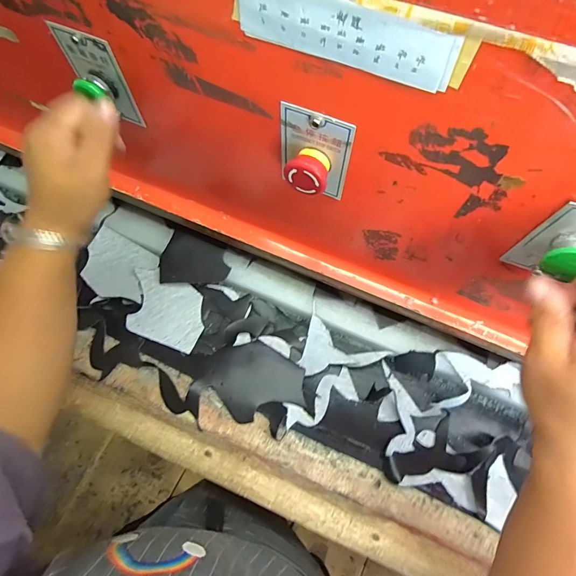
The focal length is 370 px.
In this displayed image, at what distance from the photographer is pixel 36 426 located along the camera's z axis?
0.339 meters

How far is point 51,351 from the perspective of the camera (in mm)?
333

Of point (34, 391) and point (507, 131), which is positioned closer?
point (507, 131)

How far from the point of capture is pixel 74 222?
12.23 inches

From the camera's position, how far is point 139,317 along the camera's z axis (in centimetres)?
51.7

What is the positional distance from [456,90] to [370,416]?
0.386 m

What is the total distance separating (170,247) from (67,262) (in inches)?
8.70

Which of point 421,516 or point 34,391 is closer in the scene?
point 34,391

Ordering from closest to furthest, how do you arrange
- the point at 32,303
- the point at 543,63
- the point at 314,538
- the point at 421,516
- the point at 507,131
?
the point at 543,63 → the point at 507,131 → the point at 32,303 → the point at 421,516 → the point at 314,538

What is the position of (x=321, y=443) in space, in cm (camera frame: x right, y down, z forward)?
(4.1, 19.3, 46.3)

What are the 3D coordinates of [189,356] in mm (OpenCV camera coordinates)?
(-132, 92, 501)

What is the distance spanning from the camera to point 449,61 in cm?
20.6

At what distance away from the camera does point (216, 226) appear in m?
0.481

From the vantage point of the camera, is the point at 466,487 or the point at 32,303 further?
the point at 466,487

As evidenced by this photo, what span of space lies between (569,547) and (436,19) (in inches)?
13.02

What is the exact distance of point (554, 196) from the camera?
9.95 inches

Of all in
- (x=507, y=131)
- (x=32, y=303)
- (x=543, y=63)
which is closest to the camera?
(x=543, y=63)

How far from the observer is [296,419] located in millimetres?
465

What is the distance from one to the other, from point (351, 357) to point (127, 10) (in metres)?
0.418

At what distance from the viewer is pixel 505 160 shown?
246mm

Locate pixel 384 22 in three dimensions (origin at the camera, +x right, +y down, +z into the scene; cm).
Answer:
(5.2, -14.3, 20.1)

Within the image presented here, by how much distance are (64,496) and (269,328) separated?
3.556 feet

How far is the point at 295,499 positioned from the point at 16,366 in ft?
1.000
